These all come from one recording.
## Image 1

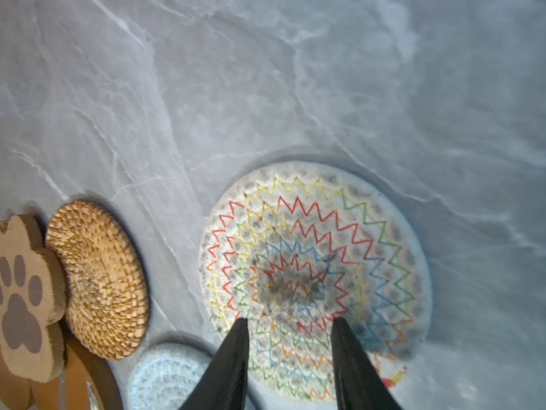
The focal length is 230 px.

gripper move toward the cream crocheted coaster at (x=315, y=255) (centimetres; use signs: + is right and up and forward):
1.0, 2.3, 1.6
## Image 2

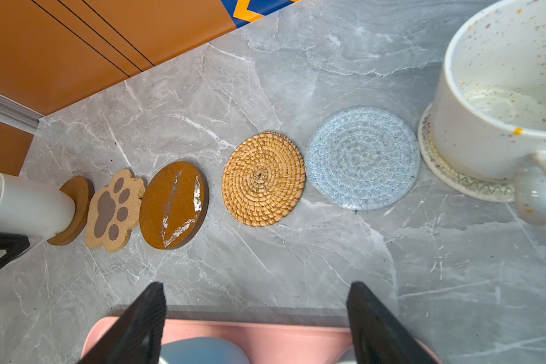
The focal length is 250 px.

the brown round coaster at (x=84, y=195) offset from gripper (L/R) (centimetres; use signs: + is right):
-29.1
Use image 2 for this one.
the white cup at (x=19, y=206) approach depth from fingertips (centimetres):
21.3
